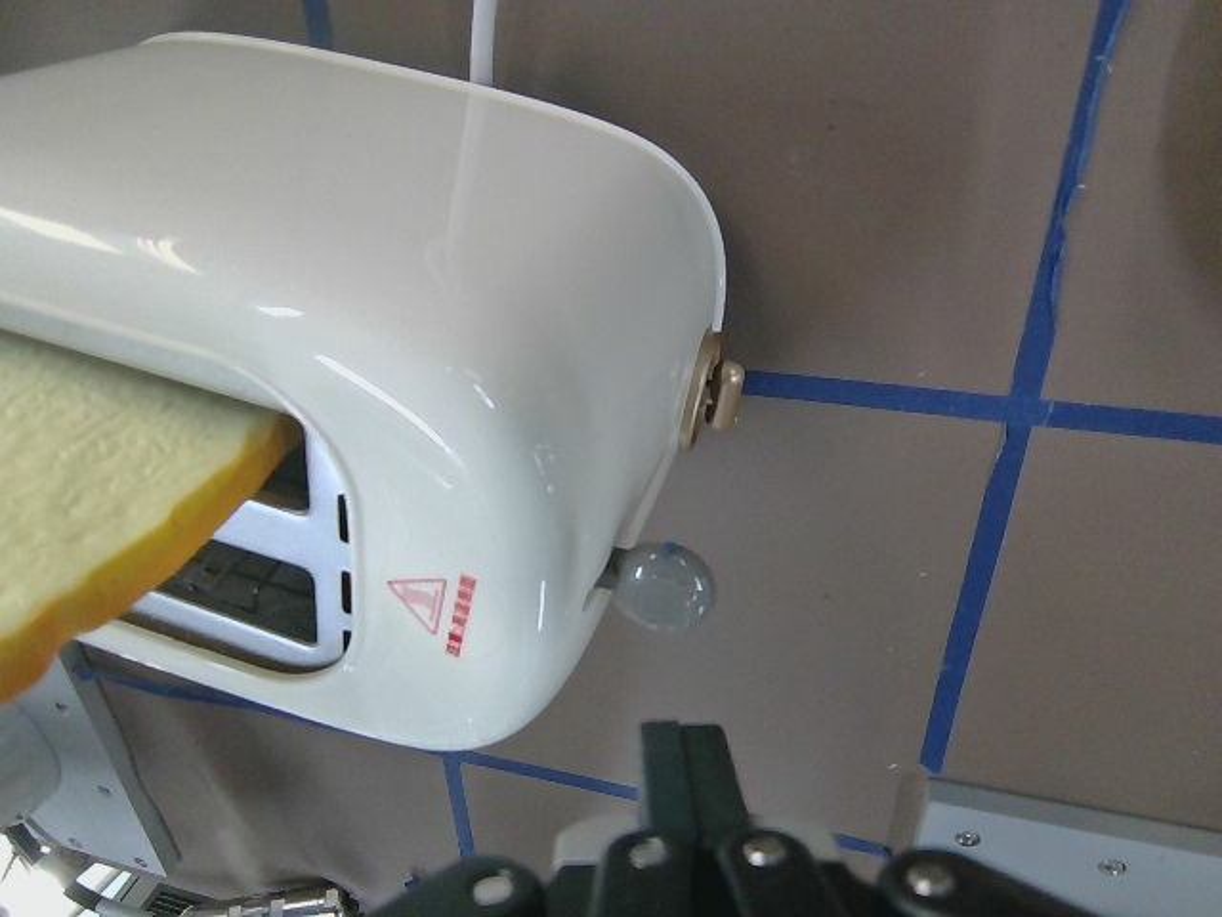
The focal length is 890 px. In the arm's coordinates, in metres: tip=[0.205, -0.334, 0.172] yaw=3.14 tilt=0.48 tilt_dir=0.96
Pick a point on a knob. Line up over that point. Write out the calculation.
Knob: at (665, 581)
Going straight down, the gripper lands at: (793, 376)
Offset right in the picture ≈ -0.014 m
Offset up in the picture ≈ 0.008 m (measured in the arm's xy plane; from this camera angle, the point appears below the landing spot)
Picture right, in the arm's axes = (cos(yaw), sin(yaw)) = (cos(3.14), sin(3.14)) = (-1.000, 0.002)
Picture up, in the arm's axes = (-sin(yaw), cos(yaw)) = (-0.002, -1.000)
Move = offset right × picture right + offset up × picture up = -0.014 × (-1.000, 0.002) + 0.008 × (-0.002, -1.000) = (0.014, -0.008) m
New position = tip + move = (0.205, -0.334) + (0.014, -0.008) = (0.219, -0.342) m
Distance to move = √(0.014² + (-0.008)²) = 0.016 m
Lined up before moving (within 0.02 m)? 0.016 < 0.02, so yes
